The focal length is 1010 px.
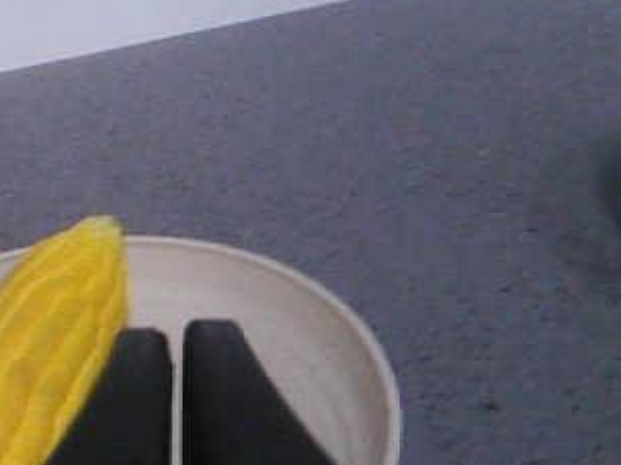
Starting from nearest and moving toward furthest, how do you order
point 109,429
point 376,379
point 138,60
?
point 109,429
point 376,379
point 138,60

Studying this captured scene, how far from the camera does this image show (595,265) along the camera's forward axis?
0.39 metres

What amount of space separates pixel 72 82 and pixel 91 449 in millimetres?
522

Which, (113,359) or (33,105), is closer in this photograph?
(113,359)

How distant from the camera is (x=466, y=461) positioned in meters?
0.31

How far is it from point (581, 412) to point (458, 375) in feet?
0.12

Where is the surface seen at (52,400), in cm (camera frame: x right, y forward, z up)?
(-6.8, 26.6, -4.5)

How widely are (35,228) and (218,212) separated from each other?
0.265ft

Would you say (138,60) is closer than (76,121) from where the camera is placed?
No

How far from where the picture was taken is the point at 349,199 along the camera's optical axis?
43.8 cm

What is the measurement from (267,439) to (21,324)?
0.21 metres

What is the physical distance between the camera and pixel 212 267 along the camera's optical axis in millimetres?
356

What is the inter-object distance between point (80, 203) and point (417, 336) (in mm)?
173

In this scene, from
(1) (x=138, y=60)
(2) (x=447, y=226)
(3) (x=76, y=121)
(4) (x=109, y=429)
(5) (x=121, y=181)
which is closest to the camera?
(4) (x=109, y=429)

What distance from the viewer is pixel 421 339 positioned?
1.166 ft

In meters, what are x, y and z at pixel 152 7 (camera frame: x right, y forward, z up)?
(-0.098, 0.622, 0.142)

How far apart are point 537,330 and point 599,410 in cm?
4.1

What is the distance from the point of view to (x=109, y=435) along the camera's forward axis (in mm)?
92

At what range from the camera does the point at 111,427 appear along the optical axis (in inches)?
3.66

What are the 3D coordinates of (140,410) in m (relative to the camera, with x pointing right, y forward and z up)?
(-0.016, 0.096, -0.017)

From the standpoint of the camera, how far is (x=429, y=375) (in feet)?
1.11

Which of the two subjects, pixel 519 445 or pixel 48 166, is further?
pixel 48 166

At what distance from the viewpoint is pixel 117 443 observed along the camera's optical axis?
0.296ft
